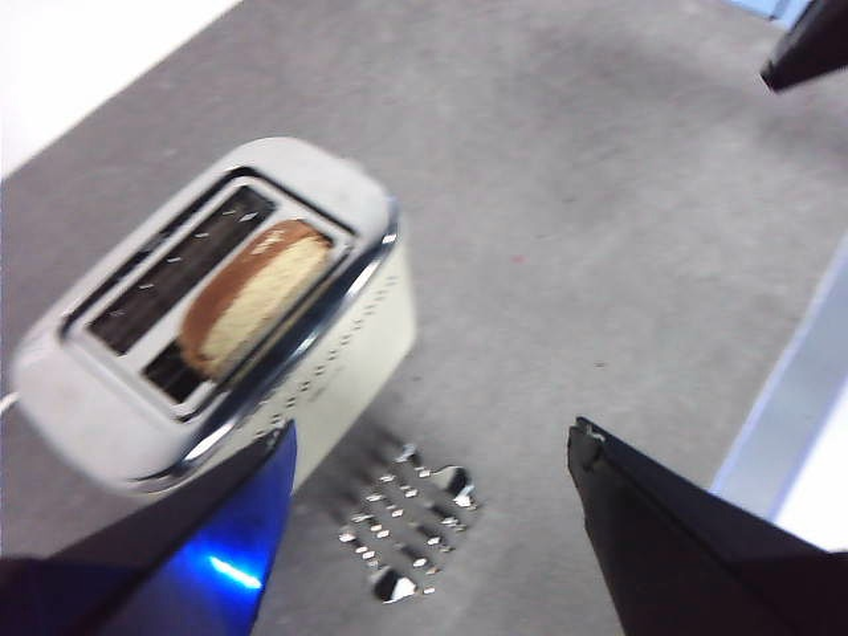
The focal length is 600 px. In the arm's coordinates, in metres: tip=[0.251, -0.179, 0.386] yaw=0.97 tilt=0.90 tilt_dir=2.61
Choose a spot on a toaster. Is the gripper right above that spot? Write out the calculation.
Toaster: at (104, 383)
Spot straight below the gripper: (480, 608)
Gap right in the picture ≈ -0.212 m
Gap up in the picture ≈ 0.107 m
Picture right, in the arm's axes = (cos(yaw), sin(yaw)) = (cos(0.97), sin(0.97)) = (0.565, 0.825)
Picture up, in the arm's axes = (-sin(yaw), cos(yaw)) = (-0.825, 0.565)
Move = gap right × picture right + gap up × picture up = -0.212 × (0.565, 0.825) + 0.107 × (-0.825, 0.565) = (-0.208, -0.114) m
New position = tip + move = (0.251, -0.179) + (-0.208, -0.114) = (0.043, -0.293) m
Distance to move = √((-0.208)² + (-0.114)²) = 0.237 m
Lined up (within 0.02 m)? 0.237 ≥ 0.02, so no
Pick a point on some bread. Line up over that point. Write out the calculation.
Bread: at (252, 292)
Spot straight below the gripper: (480, 608)
Gap right in the picture ≈ -0.113 m
Gap up in the picture ≈ 0.138 m
Picture right, in the arm's axes = (cos(yaw), sin(yaw)) = (cos(0.97), sin(0.97)) = (0.565, 0.825)
Picture up, in the arm's axes = (-sin(yaw), cos(yaw)) = (-0.825, 0.565)
Move = gap right × picture right + gap up × picture up = -0.113 × (0.565, 0.825) + 0.138 × (-0.825, 0.565) = (-0.178, -0.015) m
New position = tip + move = (0.251, -0.179) + (-0.178, -0.015) = (0.073, -0.194) m
Distance to move = √((-0.178)² + (-0.015)²) = 0.179 m
Lined up before moving (within 0.02 m)? 0.179 ≥ 0.02, so no
